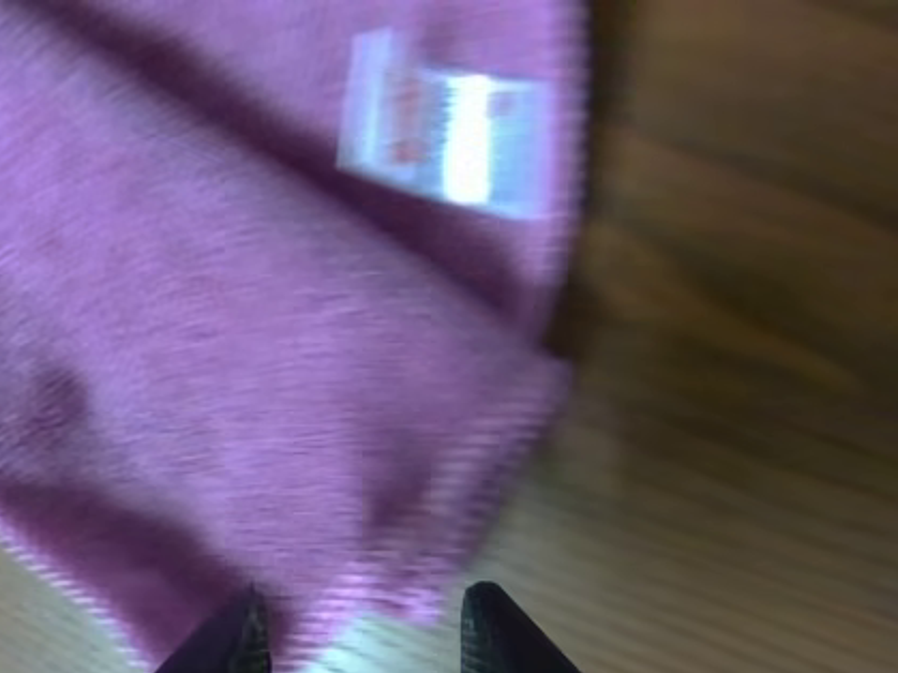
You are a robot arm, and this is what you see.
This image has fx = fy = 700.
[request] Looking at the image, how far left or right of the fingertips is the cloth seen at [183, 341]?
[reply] 30 mm left
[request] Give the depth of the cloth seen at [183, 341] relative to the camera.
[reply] 120 mm
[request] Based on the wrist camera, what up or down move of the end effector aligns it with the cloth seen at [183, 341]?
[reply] 28 mm up
